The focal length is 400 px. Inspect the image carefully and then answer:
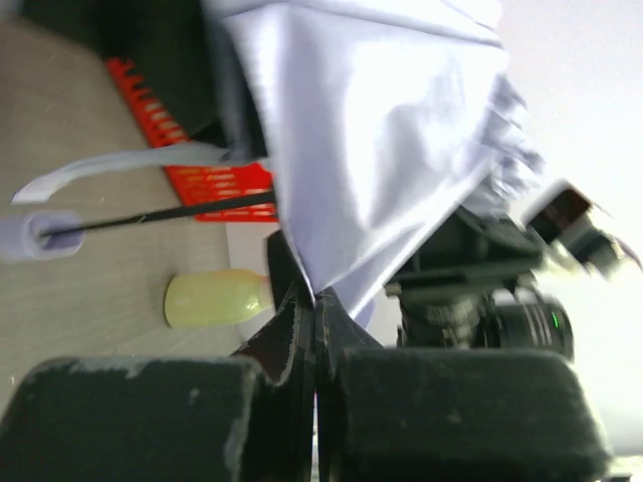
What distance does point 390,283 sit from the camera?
0.24 meters

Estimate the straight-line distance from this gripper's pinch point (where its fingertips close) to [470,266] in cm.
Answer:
12.7

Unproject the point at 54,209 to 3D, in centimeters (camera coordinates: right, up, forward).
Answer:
(-26.6, 3.4, 38.7)

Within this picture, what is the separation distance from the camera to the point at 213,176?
591mm

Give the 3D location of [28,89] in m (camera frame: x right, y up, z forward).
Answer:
(-0.282, 0.147, 0.374)

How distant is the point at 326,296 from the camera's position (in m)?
0.12

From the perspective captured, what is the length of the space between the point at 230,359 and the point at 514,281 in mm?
237

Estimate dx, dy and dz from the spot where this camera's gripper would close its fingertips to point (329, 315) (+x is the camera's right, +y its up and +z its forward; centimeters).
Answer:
(0.5, -0.1, -4.4)

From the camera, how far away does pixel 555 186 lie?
2.441ft

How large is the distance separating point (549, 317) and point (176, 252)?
50.8cm

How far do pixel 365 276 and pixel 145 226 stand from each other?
1.510 feet

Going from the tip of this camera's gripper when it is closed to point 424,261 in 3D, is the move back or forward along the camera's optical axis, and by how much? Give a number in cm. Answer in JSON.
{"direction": "forward", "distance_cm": 9.1}

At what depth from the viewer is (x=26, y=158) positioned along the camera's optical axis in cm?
36.2

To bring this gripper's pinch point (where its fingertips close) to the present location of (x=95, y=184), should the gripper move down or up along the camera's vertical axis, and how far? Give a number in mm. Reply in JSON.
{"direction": "up", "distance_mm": 86}

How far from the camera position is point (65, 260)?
39.1cm

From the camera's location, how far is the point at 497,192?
0.24 meters

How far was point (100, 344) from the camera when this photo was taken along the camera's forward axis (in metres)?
0.42

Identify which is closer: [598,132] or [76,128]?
[76,128]

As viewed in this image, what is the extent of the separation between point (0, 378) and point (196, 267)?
365 mm

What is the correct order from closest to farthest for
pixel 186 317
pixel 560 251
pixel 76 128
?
pixel 560 251, pixel 76 128, pixel 186 317

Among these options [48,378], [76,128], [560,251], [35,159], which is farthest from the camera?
[76,128]

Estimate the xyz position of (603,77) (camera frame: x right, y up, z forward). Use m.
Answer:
(0.530, 0.312, 0.736)

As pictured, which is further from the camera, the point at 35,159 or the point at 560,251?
the point at 35,159

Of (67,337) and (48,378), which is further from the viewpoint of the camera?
(67,337)

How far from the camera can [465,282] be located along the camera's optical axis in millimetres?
240

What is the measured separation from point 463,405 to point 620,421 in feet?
3.24

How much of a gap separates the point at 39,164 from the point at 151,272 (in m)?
0.20
